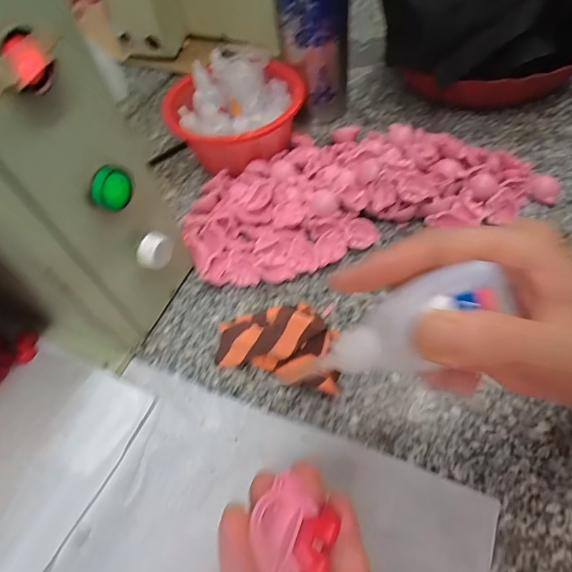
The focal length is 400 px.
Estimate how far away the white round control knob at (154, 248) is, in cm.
31.1
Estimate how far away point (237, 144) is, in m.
0.404
